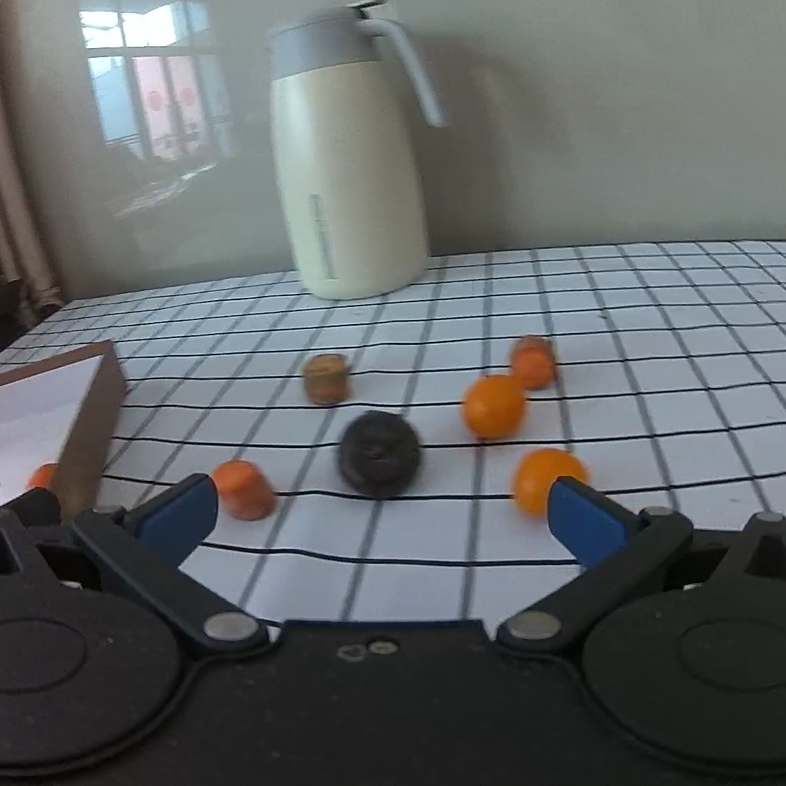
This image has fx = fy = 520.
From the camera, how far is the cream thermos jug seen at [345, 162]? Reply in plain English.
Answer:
The cream thermos jug seen at [345, 162] sits about 41.7 centimetres away.
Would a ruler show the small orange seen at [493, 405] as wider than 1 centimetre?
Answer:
Yes.
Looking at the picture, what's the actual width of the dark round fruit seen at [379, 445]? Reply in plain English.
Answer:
4.0 centimetres or so.
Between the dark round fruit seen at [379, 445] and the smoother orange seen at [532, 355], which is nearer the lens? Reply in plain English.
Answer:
The dark round fruit.
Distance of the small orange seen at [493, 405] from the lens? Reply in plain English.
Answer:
Maybe 25.6 centimetres.
